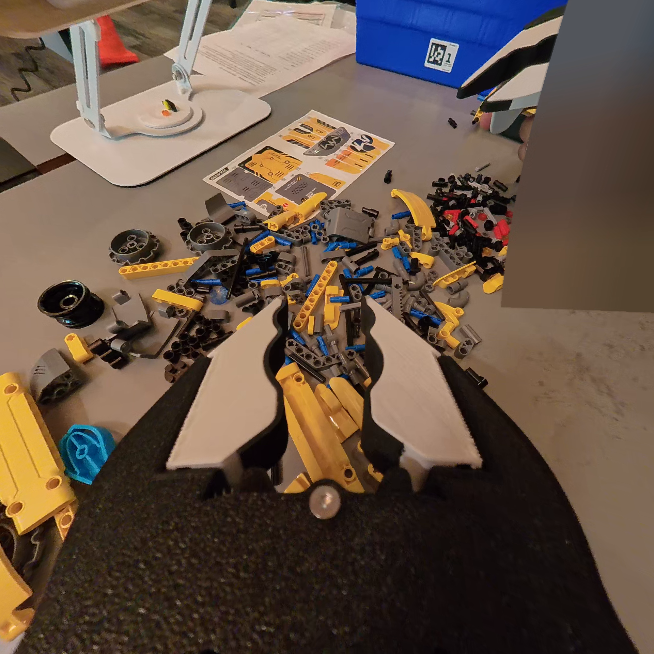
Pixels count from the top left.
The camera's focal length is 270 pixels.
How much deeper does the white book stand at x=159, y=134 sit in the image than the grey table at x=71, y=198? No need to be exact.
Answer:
Roughly 4 centimeters.
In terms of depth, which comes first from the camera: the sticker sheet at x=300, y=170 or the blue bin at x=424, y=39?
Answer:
The sticker sheet, by the look of it.
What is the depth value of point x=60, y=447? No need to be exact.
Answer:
16 centimeters, roughly.
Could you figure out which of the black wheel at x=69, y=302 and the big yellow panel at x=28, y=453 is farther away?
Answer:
The black wheel is the farther one.
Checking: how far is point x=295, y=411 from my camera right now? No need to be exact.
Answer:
Close to 17 centimeters.
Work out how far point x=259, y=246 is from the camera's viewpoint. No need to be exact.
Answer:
I'd say 24 centimeters.
